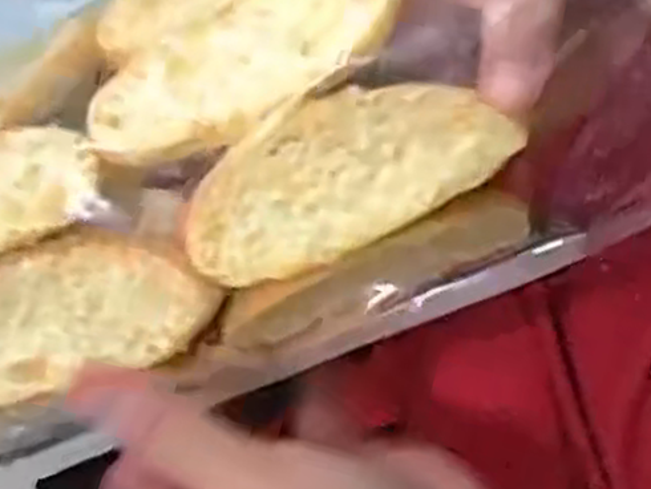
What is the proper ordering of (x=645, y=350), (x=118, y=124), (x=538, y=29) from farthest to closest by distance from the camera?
(x=645, y=350), (x=118, y=124), (x=538, y=29)

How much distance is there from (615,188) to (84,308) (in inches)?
6.06

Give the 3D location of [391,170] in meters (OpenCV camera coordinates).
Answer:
(0.017, -0.019, 0.268)

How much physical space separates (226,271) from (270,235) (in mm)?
16

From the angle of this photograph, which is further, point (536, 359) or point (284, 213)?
point (536, 359)

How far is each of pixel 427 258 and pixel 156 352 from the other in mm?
82

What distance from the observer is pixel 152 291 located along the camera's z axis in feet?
0.938

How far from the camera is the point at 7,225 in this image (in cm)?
28.5

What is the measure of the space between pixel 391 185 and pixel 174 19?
78mm

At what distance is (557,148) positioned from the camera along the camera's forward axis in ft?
0.978

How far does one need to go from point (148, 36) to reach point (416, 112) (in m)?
0.081

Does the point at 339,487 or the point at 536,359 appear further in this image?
the point at 536,359

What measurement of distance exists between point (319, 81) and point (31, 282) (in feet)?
0.318

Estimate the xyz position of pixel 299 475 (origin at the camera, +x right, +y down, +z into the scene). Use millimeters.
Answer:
(-6, 58, 263)

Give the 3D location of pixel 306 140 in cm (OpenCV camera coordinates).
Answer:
(-0.5, -2.7, 26.7)

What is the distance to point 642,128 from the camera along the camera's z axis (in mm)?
292

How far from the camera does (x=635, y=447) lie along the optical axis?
1.186 ft

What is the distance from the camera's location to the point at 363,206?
270 millimetres

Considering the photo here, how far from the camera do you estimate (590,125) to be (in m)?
0.296

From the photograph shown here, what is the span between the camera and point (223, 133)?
271 mm

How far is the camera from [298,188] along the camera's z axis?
270 mm

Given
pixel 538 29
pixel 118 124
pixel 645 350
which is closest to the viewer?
pixel 538 29

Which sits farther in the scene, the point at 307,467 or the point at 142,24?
the point at 142,24
